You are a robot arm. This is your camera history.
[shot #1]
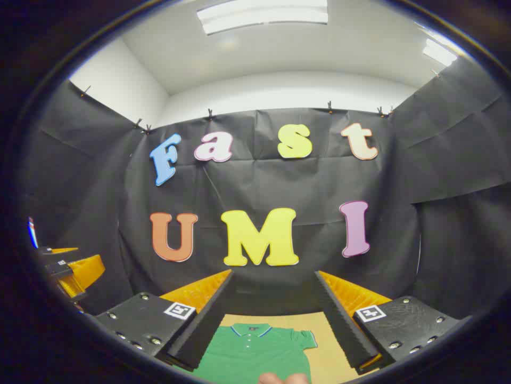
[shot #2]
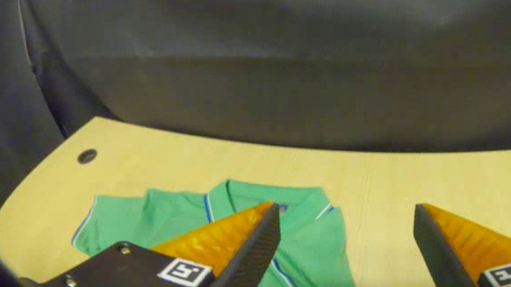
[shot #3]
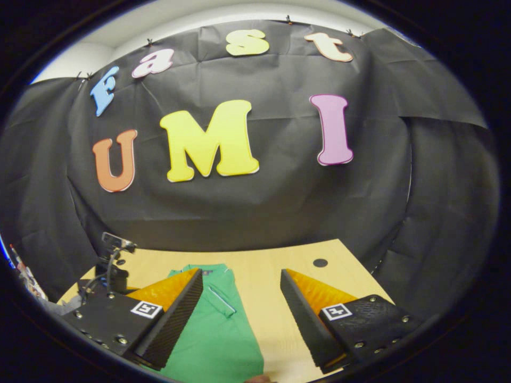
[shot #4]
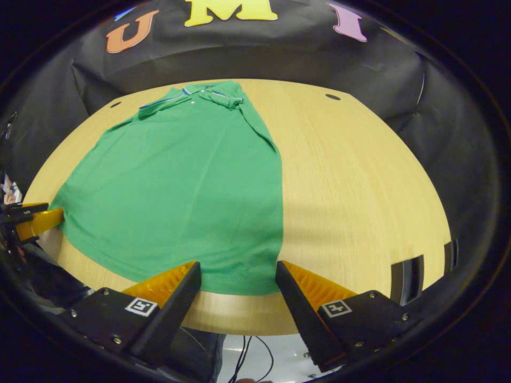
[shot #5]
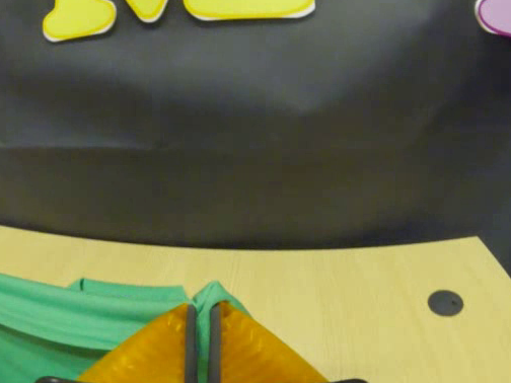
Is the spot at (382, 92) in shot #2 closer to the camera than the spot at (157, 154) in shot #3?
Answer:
Yes
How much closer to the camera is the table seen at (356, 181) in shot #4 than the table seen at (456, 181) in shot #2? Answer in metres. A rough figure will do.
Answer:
0.11 m
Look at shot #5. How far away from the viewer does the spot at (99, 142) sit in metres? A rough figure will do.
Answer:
0.39 m
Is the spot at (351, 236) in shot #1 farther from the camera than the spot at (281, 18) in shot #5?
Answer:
Yes
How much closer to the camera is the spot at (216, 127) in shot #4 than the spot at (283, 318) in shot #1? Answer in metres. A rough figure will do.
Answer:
0.36 m
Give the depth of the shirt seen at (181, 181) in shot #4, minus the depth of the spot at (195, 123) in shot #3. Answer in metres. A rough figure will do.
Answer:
-0.36 m
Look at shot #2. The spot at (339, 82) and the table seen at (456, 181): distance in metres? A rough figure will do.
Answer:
0.23 m
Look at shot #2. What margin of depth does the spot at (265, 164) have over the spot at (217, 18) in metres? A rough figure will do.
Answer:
0.09 m
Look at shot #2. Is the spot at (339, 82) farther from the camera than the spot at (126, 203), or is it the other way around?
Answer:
The spot at (126, 203)
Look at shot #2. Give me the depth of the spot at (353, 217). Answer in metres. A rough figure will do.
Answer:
0.34 m
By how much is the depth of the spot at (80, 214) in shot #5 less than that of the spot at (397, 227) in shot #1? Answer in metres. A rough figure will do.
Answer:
0.19 m
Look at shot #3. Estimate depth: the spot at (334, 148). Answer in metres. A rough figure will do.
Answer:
0.55 m
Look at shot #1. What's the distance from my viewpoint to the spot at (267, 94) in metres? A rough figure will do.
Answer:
1.58 m
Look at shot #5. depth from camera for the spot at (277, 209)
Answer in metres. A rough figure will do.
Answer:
0.45 m
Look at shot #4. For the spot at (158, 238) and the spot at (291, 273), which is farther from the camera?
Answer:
The spot at (158, 238)
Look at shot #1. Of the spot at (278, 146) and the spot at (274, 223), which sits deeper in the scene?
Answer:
The spot at (278, 146)
